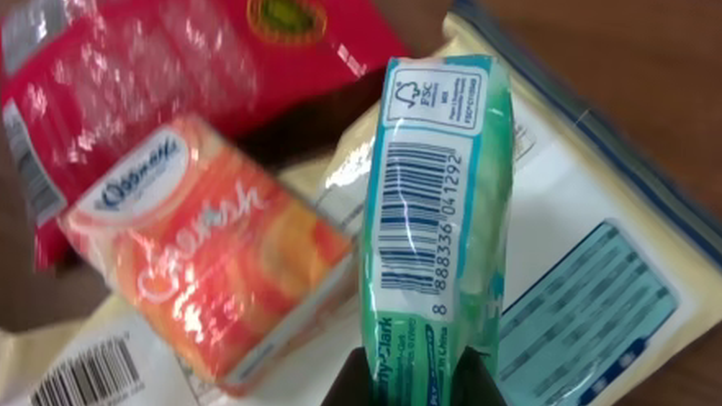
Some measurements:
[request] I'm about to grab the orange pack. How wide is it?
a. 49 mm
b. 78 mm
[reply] a. 49 mm
